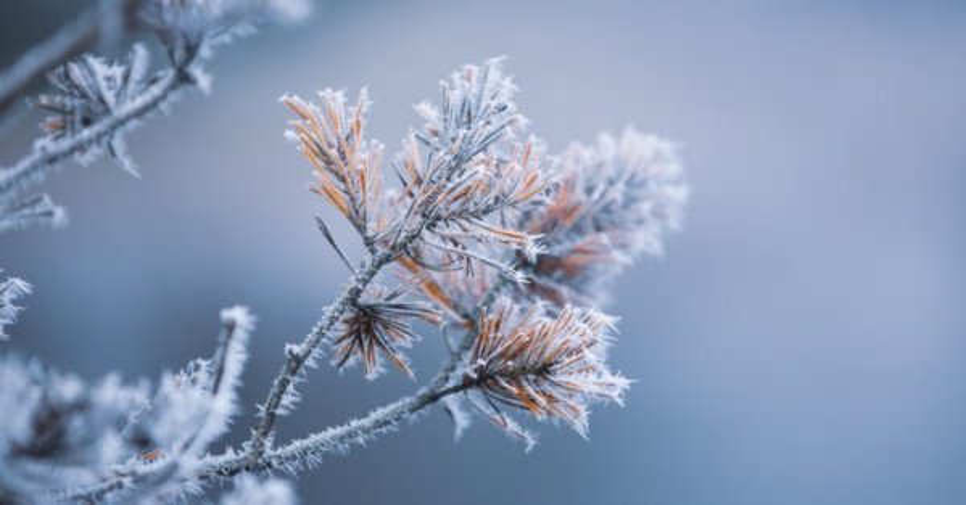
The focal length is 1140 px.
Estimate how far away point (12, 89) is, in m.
0.305
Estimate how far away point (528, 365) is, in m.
0.376
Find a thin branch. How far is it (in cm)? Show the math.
Pixel: (317, 338)
Endpoints: (248, 457), (417, 229)
Apparent size = sqrt((417 - 248)^2 + (457 - 229)^2) = 284 px
True size: about 9.0 cm
Depth = focal length * true size / apparent size = 1140 * 9.0 / 284 = 36.1 cm
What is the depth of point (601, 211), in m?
0.460
